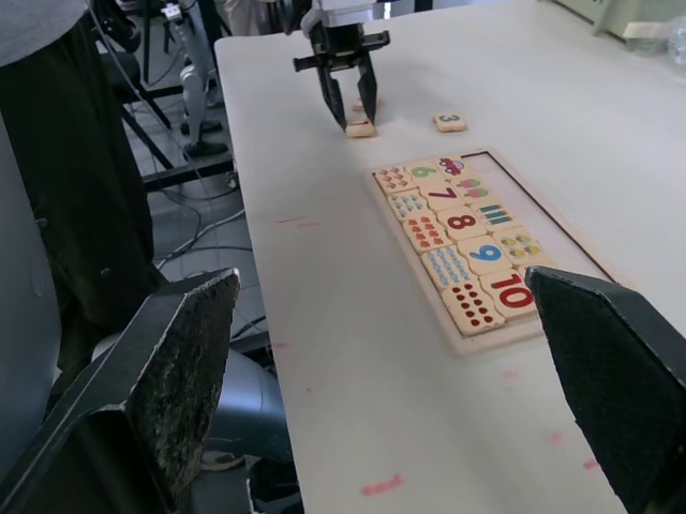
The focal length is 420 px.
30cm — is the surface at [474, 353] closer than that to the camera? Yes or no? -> Yes
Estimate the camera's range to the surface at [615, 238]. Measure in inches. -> 11.8in
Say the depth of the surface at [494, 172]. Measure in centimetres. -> 36.6cm
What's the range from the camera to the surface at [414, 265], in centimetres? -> 29.7cm
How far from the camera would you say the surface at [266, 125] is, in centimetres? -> 46.8cm
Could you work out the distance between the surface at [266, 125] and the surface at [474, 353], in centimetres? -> 34.3cm
